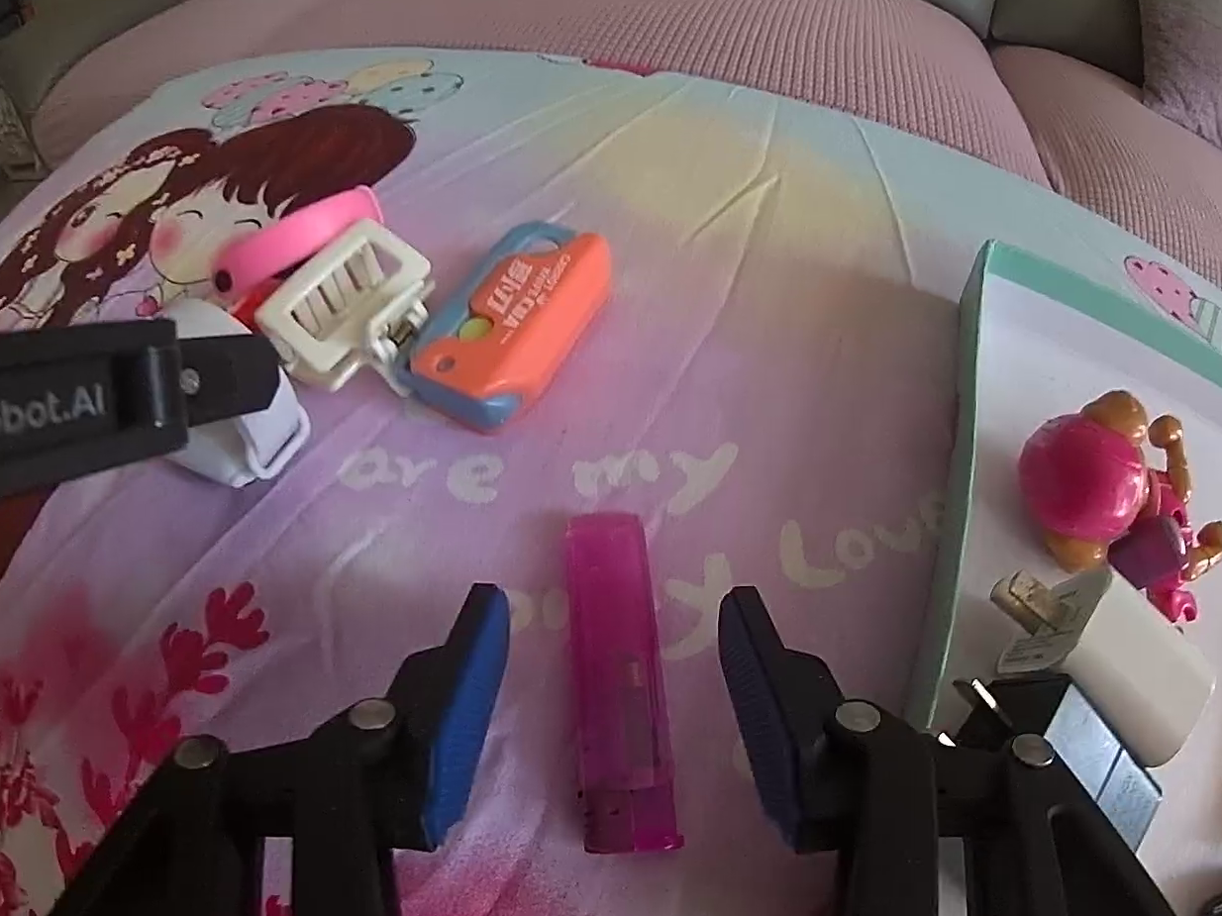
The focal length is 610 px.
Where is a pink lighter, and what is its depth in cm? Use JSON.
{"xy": [622, 713], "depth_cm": 12.0}
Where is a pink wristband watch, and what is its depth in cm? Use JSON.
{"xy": [291, 240], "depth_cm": 17.2}
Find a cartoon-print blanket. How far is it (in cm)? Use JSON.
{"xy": [759, 391], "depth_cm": 17.4}
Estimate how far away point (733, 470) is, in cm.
16.0
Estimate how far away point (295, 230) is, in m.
0.172
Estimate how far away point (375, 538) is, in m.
0.151
